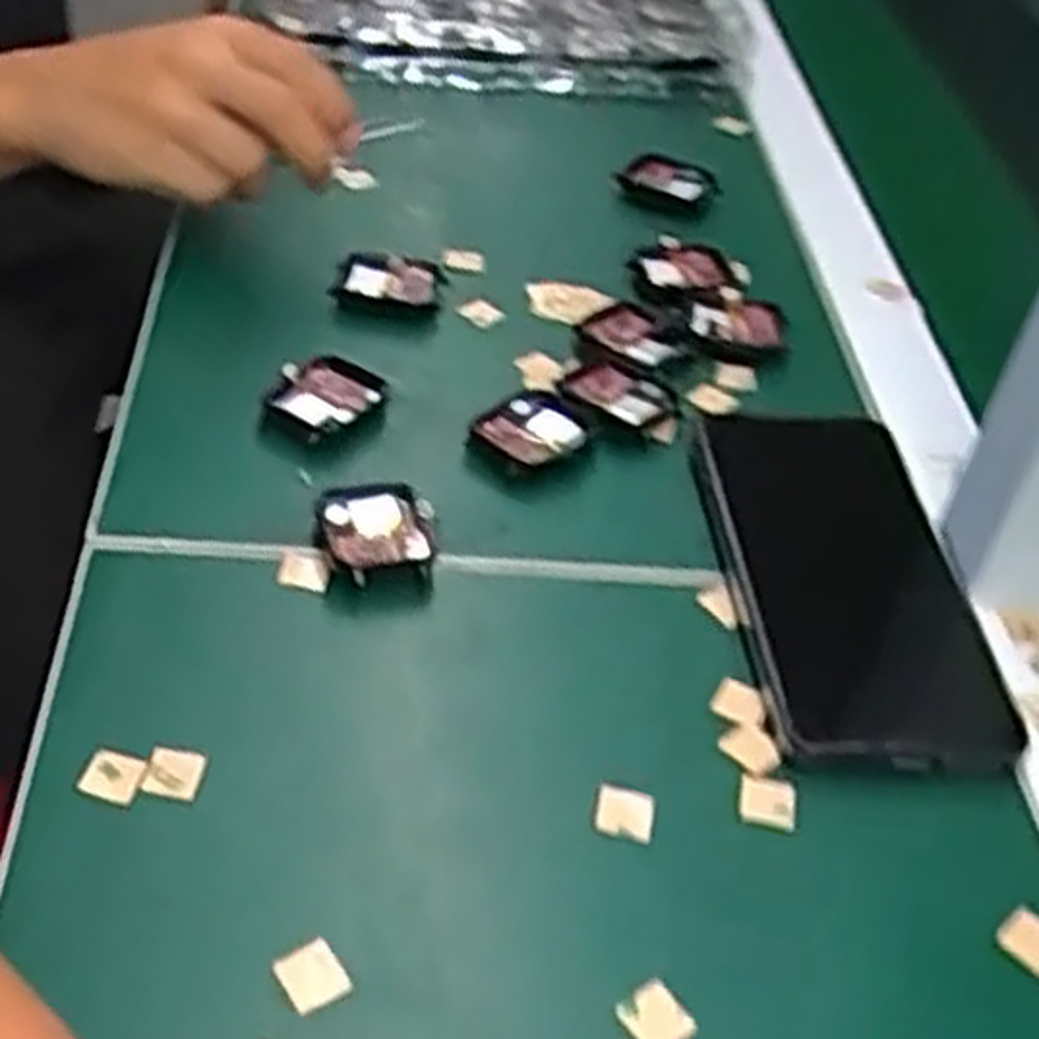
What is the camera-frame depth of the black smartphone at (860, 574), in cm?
48.1
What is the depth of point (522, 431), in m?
0.527
